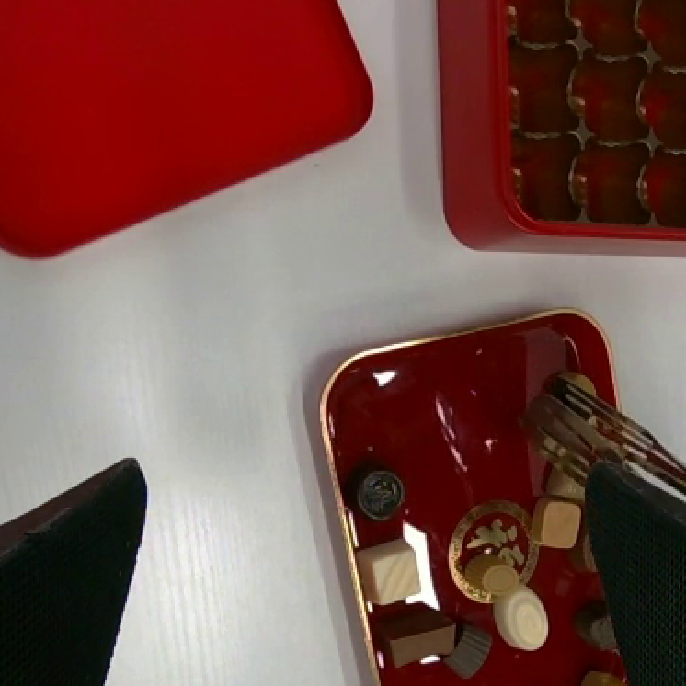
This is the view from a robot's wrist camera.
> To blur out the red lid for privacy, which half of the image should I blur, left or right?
left
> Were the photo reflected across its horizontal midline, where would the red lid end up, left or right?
left
